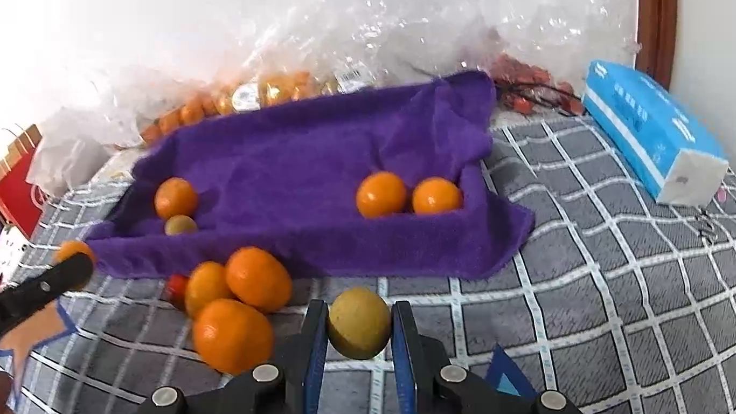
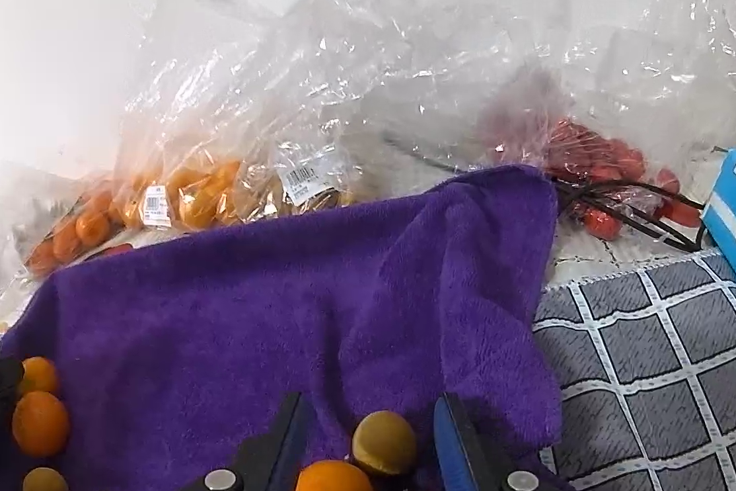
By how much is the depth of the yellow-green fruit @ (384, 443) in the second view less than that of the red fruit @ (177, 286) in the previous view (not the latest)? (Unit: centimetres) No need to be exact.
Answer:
6 cm.
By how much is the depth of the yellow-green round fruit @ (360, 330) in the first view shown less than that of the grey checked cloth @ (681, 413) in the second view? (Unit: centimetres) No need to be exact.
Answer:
3 cm.
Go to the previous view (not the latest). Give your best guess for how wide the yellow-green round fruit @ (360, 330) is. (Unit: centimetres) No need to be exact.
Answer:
Approximately 2 cm.
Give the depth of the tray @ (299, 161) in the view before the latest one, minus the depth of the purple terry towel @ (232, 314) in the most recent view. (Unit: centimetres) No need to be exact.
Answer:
7 cm.
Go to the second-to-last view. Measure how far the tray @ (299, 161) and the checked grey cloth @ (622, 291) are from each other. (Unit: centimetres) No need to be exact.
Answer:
Approximately 28 cm.
